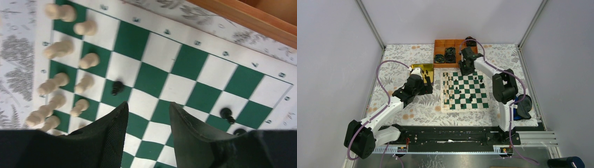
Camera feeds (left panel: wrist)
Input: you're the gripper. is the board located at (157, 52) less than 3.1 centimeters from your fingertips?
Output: no
